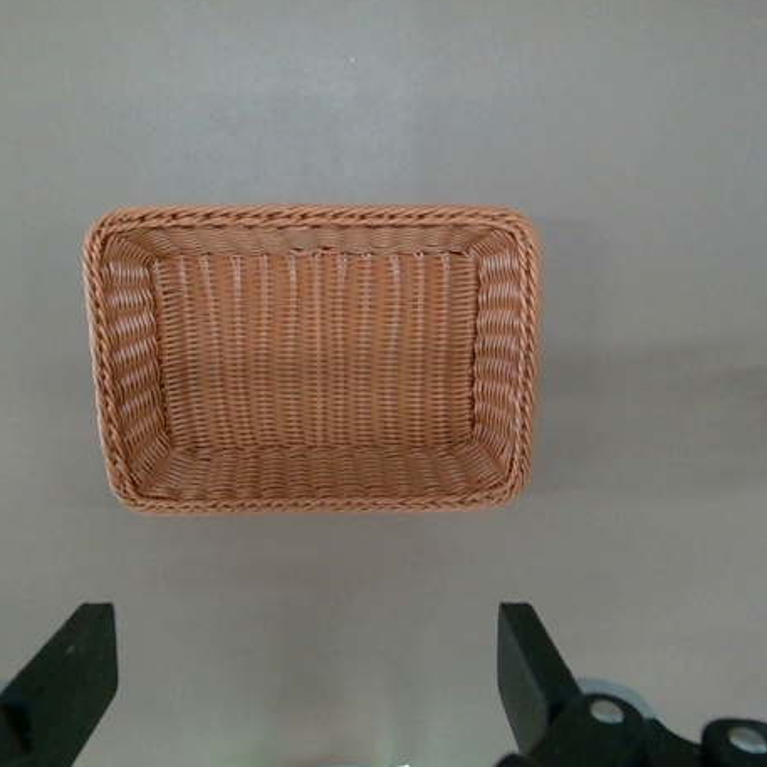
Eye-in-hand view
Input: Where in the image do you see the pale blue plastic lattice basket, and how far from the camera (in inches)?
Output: I can't see the pale blue plastic lattice basket here.
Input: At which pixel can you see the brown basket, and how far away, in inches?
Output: (x=313, y=220), 19.1 inches
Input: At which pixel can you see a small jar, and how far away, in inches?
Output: I can't spot any small jar.
